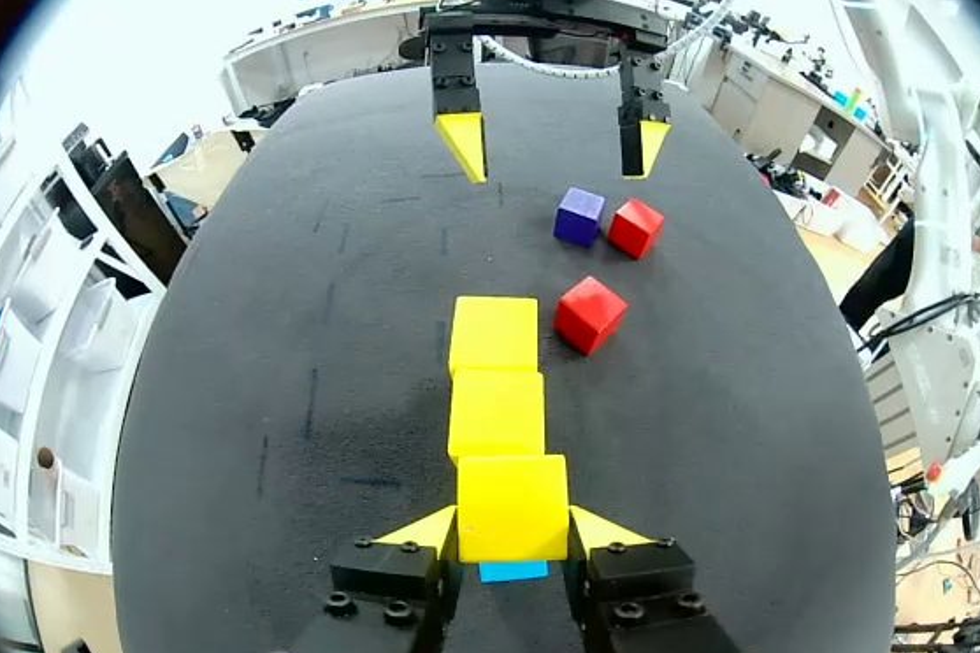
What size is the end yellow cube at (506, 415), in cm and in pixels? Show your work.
True size ≈ 3.0 cm
Opposite edges: (450, 415), (543, 415)
Size in pixels = 543 − 450 = 93 px
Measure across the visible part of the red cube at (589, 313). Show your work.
True size ≈ 4.0 cm
Opposite edges: (565, 338), (611, 292)
Size in pixels = √((611 − 565)² + (338 − 292)²) = 65 px
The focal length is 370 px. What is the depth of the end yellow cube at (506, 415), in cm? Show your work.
Depth = focal length × true size / size in pixels = 370 × 3.0 / 93 = 11.9 cm
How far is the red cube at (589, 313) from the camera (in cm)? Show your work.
Depth = focal length × true size / size in pixels = 370 × 4.0 / 65 = 22.8 cm
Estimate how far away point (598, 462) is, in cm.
20.1
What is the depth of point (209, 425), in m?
0.197
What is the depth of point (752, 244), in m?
0.290
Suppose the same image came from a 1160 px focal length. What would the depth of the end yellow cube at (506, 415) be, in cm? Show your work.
Depth = focal length × true size / size in pixels = 1160 × 3.0 / 93 = 37.4 cm
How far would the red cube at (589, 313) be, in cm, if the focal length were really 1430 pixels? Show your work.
Depth = focal length × true size / size in pixels = 1430 × 4.0 / 65 = 88.0 cm
